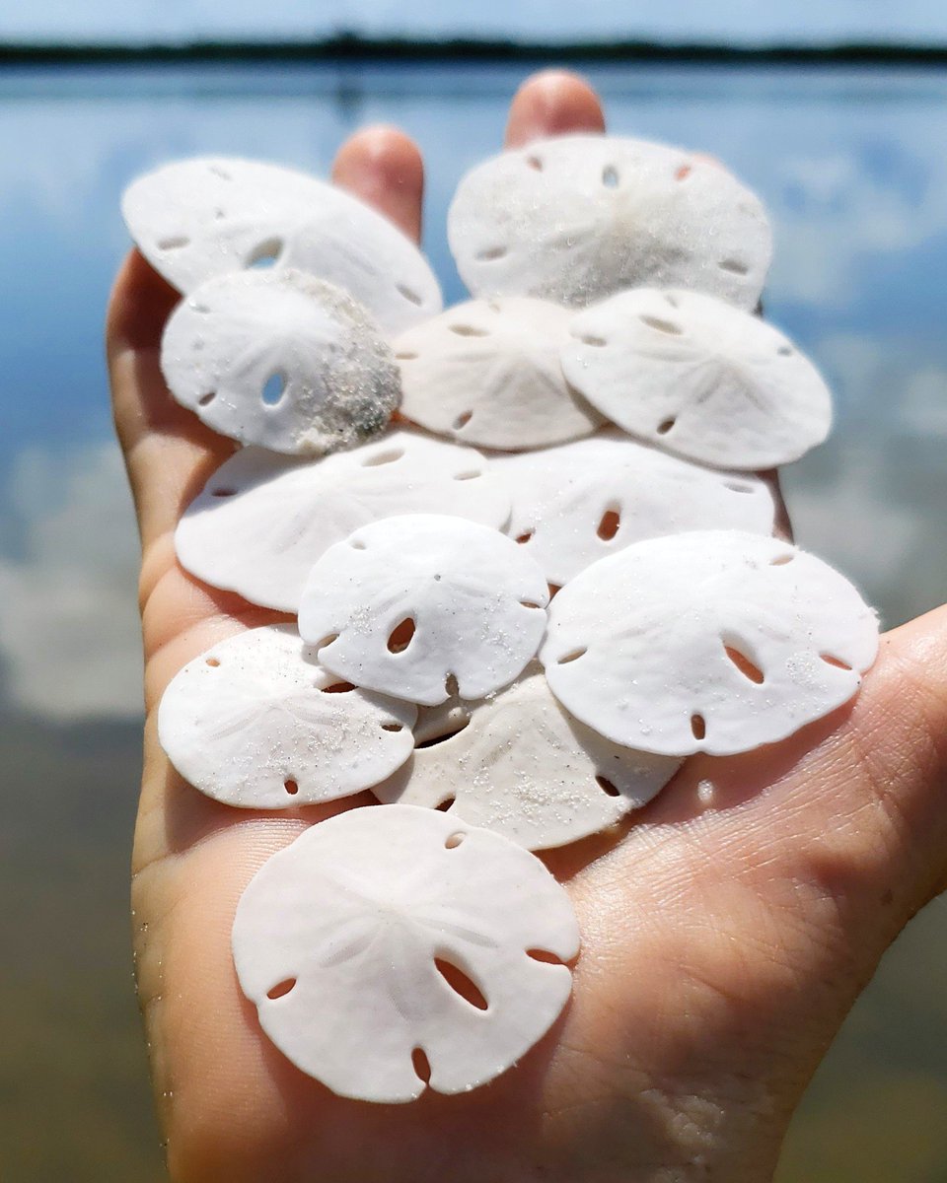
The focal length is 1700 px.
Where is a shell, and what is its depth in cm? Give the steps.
Position in the image: (403, 952)
Endpoints: (233, 945), (569, 959)
Size in pixels = sqrt((569 - 233)**2 + (959 - 945)**2) = 336 px
Actual size ~ 3.9 cm
Distance from the camera = focal length * actual size / size in pixels = 1700 * 3.9 / 336 = 19.7 cm
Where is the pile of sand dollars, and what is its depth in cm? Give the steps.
Position in the image: (478, 569)
Endpoints: (400, 1094), (535, 143)
Size in pixels = sqrt((535 - 400)**2 + (1094 - 143)**2) = 961 px
Actual size ~ 13.3 cm
Distance from the camera = focal length * actual size / size in pixels = 1700 * 13.3 / 961 = 23.5 cm
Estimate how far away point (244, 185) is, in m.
0.29
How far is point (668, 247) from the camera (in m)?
0.29
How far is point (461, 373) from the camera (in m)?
0.26
